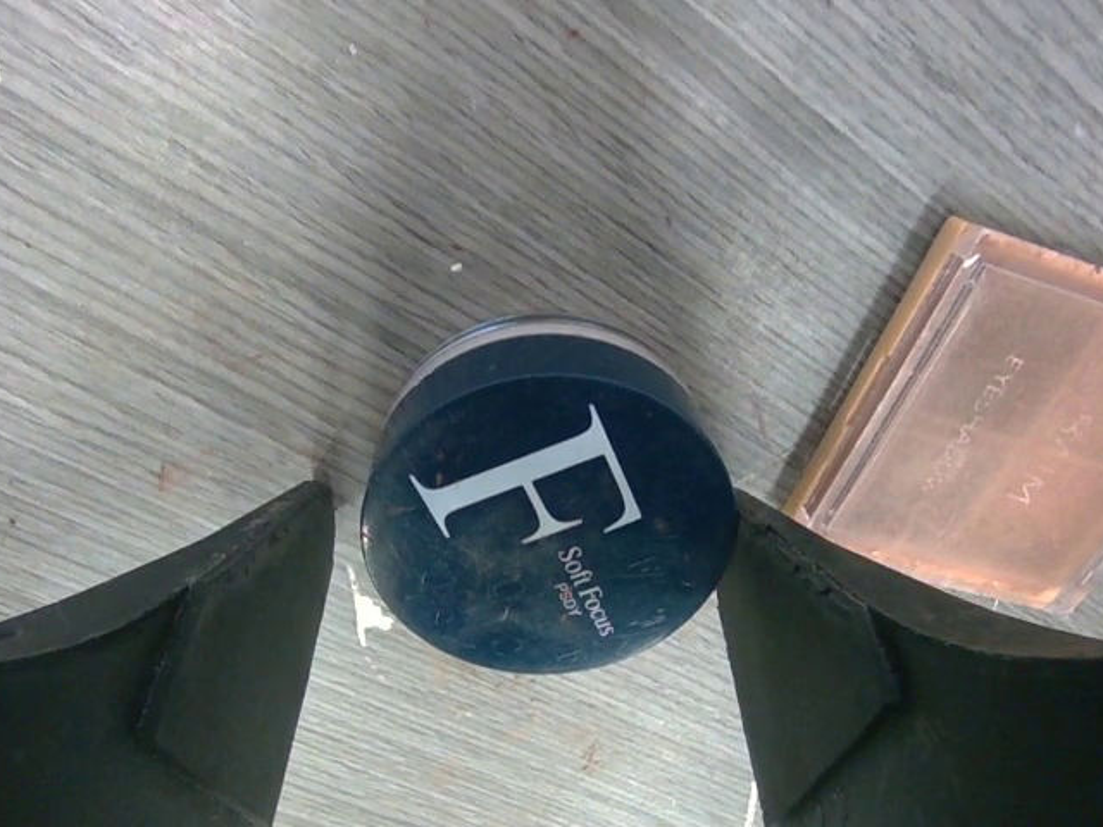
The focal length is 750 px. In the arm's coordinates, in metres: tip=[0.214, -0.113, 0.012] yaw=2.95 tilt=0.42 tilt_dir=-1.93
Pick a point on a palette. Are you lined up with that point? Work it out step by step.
Palette: pixel (1028, 431)
Spot straight below the gripper: (518, 507)
Error right in the picture: about 0.099 m
Error up in the picture: about 0.015 m
Picture right, in the arm's axes = (cos(yaw), sin(yaw)) = (cos(2.95), sin(2.95)) = (-0.982, 0.190)
Picture up, in the arm's axes = (-sin(yaw), cos(yaw)) = (-0.190, -0.982)
Move = error right * picture right + error up * picture up = 0.099 * (-0.982, 0.190) + 0.015 * (-0.190, -0.982) = (-0.100, 0.004) m
Target = tip + move = (0.214, -0.113) + (-0.100, 0.004) = (0.114, -0.109) m
Distance to move = sqrt((-0.100)^2 + 0.004^2) = 0.100 m
Lined up (within 0.02 m)? 0.100 >= 0.02, so no
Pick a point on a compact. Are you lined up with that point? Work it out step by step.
Compact: pixel (560, 466)
Spot straight below the gripper: (518, 507)
Error right in the picture: about 0.005 m
Error up in the picture: about 0.023 m
Picture right, in the arm's axes = (cos(yaw), sin(yaw)) = (cos(2.95), sin(2.95)) = (-0.982, 0.190)
Picture up, in the arm's axes = (-sin(yaw), cos(yaw)) = (-0.190, -0.982)
Move = error right * picture right + error up * picture up = 0.005 * (-0.982, 0.190) + 0.023 * (-0.190, -0.982) = (-0.009, -0.022) m
Target = tip + move = (0.214, -0.113) + (-0.009, -0.022) = (0.205, -0.135) m
Distance to move = sqrt((-0.009)^2 + (-0.022)^2) = 0.024 m
Lined up (within 0.02 m)? 0.024 >= 0.02, so no
